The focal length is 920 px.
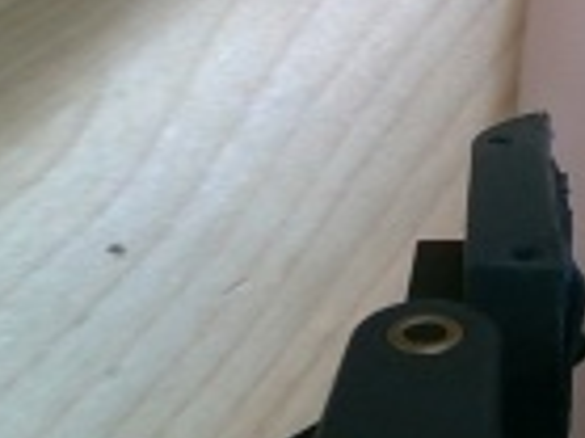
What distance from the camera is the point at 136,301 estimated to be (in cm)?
14.0

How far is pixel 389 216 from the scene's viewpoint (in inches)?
5.81

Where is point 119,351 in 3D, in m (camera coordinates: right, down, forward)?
(-0.023, 0.018, 0.137)

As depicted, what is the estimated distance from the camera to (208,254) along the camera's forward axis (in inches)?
5.62

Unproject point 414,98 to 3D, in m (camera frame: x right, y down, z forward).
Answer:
(0.021, -0.020, 0.154)

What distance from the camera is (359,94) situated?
0.503ft

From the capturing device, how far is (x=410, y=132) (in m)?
0.152

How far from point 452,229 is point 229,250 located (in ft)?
0.115

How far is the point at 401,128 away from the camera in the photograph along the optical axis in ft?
0.499

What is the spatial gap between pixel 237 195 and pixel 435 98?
1.47 inches

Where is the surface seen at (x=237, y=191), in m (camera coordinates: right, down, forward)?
(-0.008, -0.004, 0.146)

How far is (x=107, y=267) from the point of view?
141 millimetres

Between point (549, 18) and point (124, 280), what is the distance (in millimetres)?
79

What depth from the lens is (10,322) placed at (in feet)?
0.450

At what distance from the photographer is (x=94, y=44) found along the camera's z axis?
15.0 centimetres
